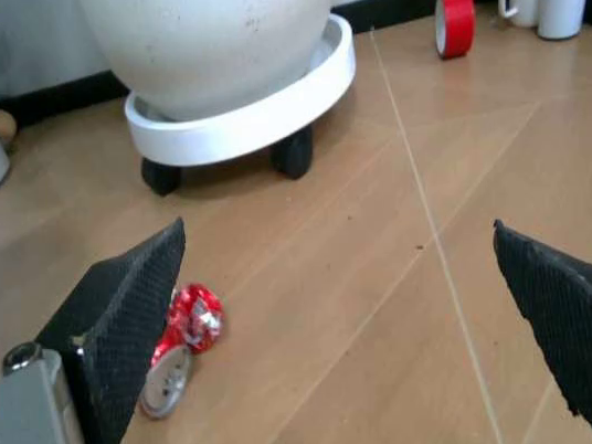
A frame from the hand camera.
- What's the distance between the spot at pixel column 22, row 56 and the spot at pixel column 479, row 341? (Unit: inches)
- About 48.5 inches.
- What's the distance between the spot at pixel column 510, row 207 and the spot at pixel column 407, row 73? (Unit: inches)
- About 14.0 inches.
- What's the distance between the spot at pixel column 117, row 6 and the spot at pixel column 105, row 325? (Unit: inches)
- About 17.7 inches.
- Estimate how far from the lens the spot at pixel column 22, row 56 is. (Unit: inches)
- Roughly 39.4 inches.
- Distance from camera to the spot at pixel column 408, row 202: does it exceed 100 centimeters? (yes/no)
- no
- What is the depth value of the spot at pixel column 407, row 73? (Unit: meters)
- Maybe 0.700 meters.
